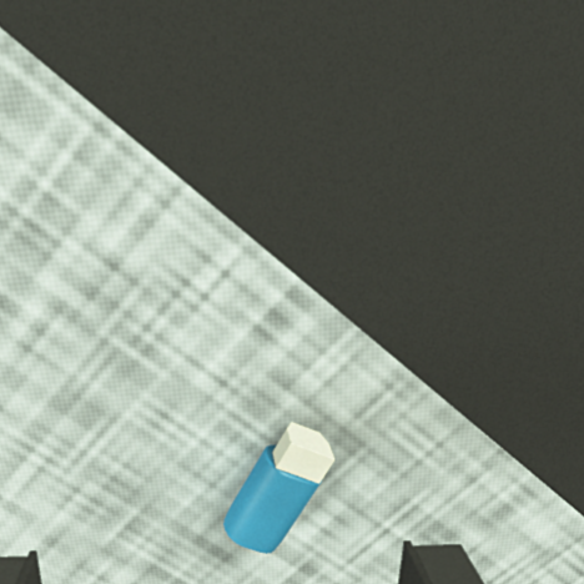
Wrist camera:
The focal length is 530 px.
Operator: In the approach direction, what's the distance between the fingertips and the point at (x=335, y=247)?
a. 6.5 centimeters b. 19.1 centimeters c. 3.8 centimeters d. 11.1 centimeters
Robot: a
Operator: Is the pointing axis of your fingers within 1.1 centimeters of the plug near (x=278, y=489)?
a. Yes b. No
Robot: b
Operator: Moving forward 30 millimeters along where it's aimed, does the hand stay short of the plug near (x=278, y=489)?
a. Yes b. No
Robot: a
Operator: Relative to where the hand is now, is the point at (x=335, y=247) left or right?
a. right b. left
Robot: a
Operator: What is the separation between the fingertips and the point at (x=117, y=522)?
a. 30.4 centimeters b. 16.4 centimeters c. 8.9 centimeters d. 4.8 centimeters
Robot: c
